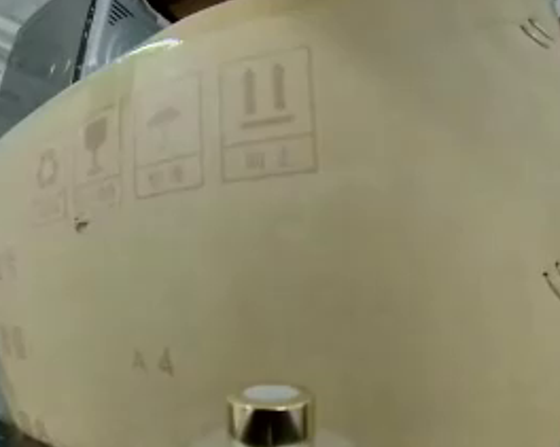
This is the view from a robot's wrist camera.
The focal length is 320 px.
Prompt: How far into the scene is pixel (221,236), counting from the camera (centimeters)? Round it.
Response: 17 cm

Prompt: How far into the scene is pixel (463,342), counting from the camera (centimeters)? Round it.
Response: 13 cm

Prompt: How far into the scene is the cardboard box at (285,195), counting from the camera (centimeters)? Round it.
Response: 16 cm

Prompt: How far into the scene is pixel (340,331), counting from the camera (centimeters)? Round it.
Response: 14 cm

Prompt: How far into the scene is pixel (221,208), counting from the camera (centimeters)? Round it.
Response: 17 cm

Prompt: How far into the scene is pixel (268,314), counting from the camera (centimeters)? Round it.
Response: 16 cm

